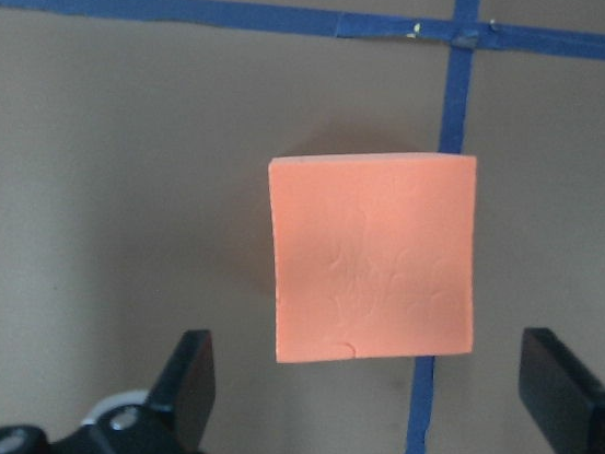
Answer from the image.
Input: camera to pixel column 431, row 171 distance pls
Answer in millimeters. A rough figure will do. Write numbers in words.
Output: one hundred forty-seven millimetres
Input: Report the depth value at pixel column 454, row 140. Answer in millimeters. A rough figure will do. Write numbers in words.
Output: two hundred six millimetres
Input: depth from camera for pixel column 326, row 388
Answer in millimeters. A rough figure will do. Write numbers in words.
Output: two hundred twenty-four millimetres
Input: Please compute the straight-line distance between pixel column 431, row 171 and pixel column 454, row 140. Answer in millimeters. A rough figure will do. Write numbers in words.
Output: sixty-six millimetres
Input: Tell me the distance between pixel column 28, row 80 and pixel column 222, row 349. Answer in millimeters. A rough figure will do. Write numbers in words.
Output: one hundred thirty-one millimetres
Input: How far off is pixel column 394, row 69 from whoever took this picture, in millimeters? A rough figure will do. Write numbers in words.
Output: two hundred one millimetres
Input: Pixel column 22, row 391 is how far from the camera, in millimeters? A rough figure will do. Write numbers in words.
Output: two hundred twenty-two millimetres
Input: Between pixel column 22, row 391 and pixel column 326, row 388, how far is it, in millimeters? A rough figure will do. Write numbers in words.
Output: one hundred twenty-eight millimetres
